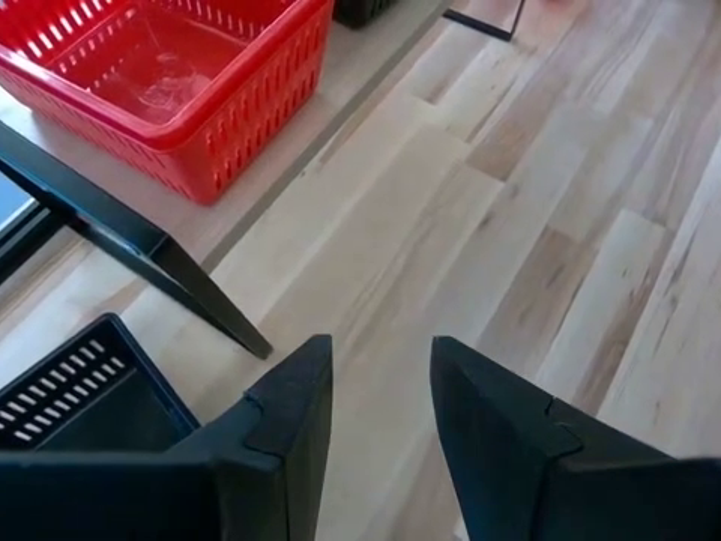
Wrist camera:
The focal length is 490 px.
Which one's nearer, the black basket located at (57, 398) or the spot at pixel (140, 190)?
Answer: The spot at pixel (140, 190).
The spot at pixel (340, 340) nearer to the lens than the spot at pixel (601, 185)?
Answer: Yes.
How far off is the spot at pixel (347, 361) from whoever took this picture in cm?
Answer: 33.9 cm.
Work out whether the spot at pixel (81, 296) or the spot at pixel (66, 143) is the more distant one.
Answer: The spot at pixel (81, 296).
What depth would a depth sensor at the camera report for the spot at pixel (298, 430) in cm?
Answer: 6.3 cm.
